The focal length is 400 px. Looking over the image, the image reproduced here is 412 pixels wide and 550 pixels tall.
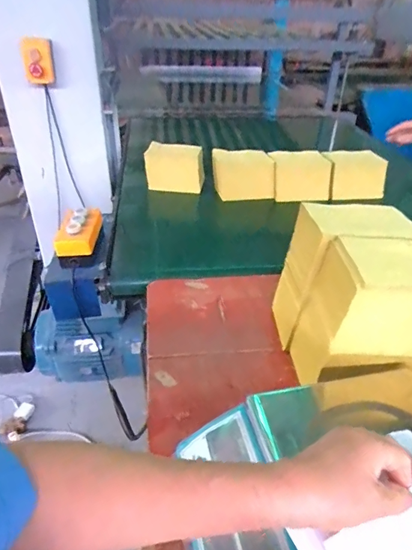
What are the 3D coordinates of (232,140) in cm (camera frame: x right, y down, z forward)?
(15.6, -79.9, 237.9)

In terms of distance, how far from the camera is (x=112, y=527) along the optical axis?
29.1 centimetres

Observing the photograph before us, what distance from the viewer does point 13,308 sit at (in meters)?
1.631

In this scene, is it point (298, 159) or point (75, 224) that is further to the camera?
point (298, 159)

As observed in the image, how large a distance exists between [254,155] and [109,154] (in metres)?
0.679

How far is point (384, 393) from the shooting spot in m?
0.493

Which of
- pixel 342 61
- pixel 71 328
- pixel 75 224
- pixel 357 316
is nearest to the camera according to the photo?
pixel 357 316

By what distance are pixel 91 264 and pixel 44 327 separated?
62.3cm

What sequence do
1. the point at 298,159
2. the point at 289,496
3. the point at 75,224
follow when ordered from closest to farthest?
1. the point at 289,496
2. the point at 75,224
3. the point at 298,159

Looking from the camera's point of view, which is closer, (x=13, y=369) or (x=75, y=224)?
(x=75, y=224)

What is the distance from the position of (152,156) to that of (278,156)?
0.374 metres

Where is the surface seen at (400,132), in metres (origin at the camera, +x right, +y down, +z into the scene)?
(0.539, -0.392, 1.104)

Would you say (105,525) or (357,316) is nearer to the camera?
(105,525)

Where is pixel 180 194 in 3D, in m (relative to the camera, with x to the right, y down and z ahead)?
(-0.079, -0.247, 1.230)

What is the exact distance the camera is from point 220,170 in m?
1.169

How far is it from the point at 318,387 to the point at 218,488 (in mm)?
248

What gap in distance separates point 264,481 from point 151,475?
8.4 cm

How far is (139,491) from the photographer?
29.5 cm

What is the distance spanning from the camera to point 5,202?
228.4cm

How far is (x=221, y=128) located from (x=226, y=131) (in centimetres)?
5.9

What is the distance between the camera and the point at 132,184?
1217 millimetres

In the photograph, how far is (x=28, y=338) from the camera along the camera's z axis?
140.7cm

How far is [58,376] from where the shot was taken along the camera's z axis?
1.372 m
